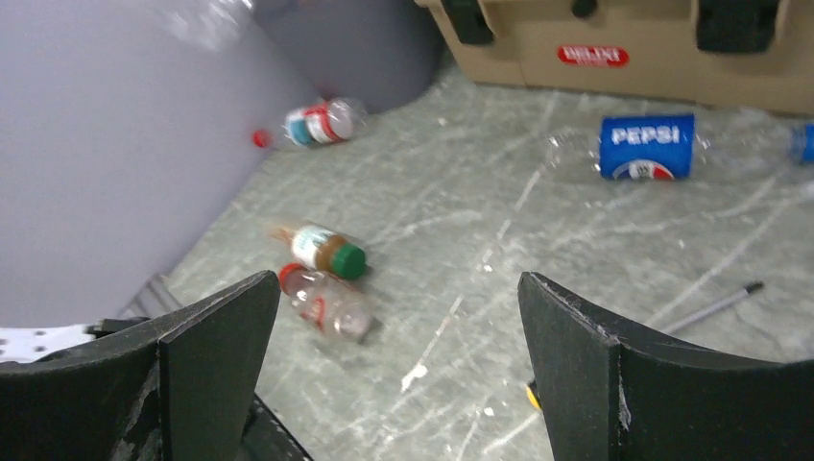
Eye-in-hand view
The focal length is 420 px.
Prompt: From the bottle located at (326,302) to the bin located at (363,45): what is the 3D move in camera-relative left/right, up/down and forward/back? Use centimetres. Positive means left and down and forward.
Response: -1.9, -33.1, 14.7

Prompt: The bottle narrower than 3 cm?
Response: no

